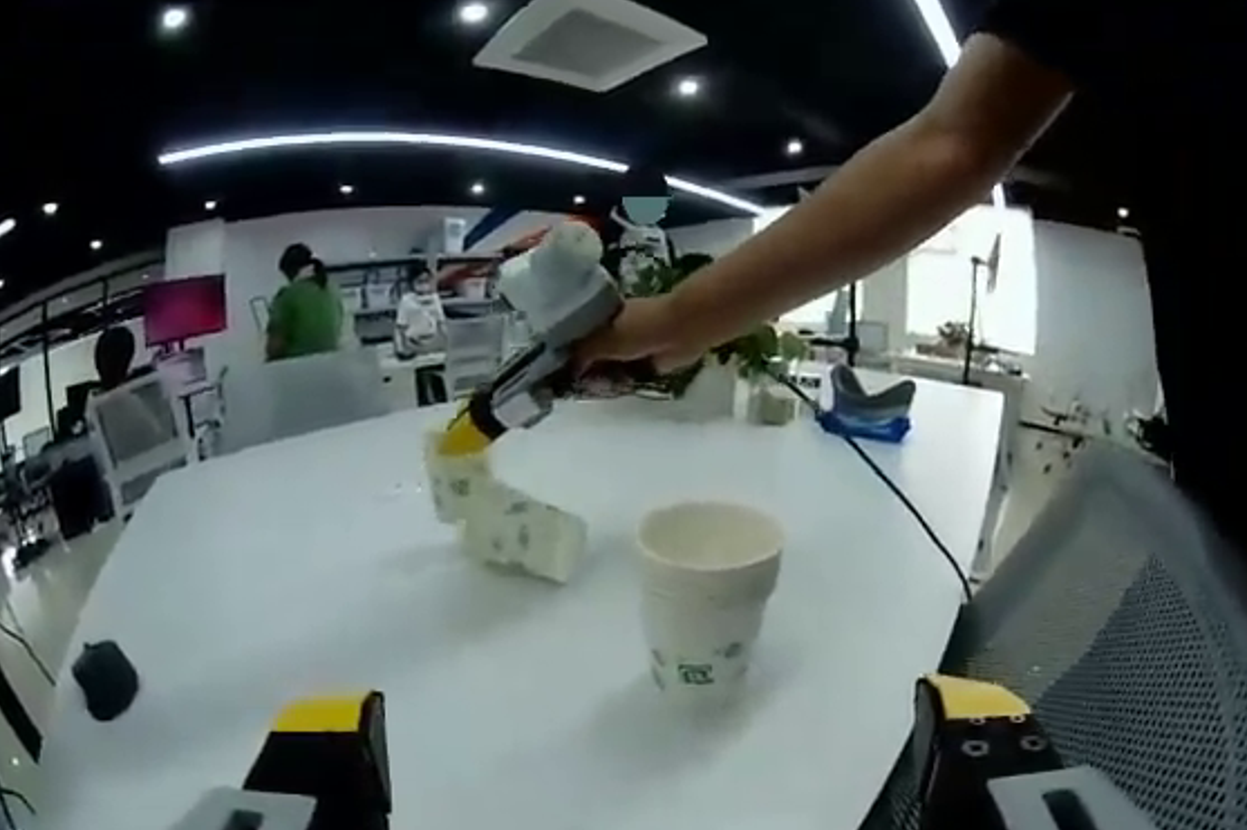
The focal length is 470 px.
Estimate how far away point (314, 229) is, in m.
3.753
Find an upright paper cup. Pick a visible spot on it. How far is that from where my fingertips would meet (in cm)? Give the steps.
Where the fingertips would meet: at (637, 653), depth ≈ 12.4 cm
Upright paper cup: at (706, 598), depth ≈ 19.9 cm
Ahead = object depth − fingertip depth = 19.9 − 12.4 = 7.5 cm
Right of the fingertips ≈ 2.9 cm
Down from the fingertips ≈ 0.5 cm
Total distance = √(ahead² + right² + down²) = √(7.5² + 2.9² + 0.5²) = 8.1 cm
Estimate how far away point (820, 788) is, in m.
0.181
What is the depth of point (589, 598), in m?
0.351
